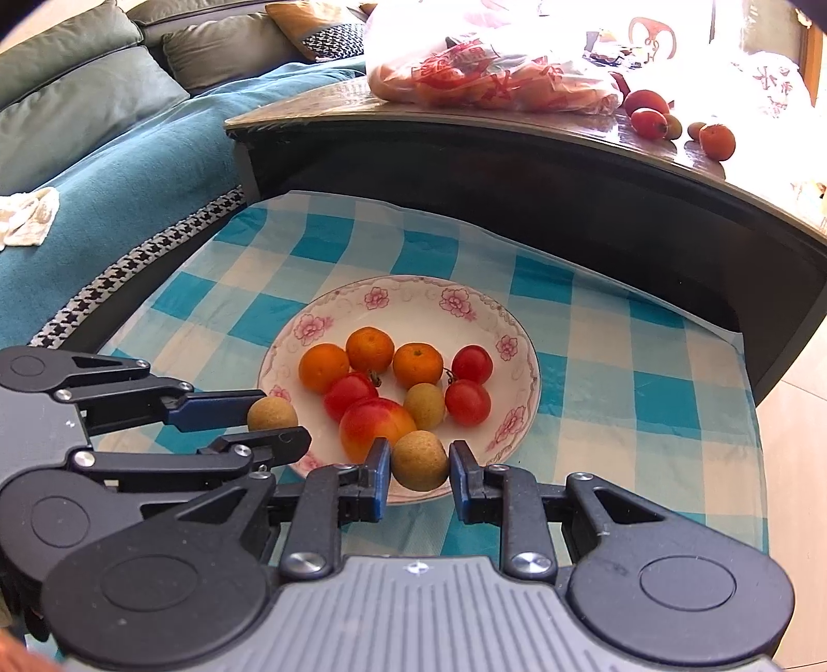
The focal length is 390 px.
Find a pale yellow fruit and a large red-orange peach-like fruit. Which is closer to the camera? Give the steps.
Pale yellow fruit: at (417, 456), depth ~ 13.3 cm
Large red-orange peach-like fruit: at (371, 418), depth ~ 20.6 cm
Depths: 13.3 < 20.6
Answer: pale yellow fruit
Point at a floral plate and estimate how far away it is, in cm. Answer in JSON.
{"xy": [449, 316], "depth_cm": 29.8}
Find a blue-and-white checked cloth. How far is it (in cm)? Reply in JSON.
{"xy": [647, 402], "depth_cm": 24.9}
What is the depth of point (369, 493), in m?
0.098
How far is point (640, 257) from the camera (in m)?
0.285
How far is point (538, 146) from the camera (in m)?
0.246
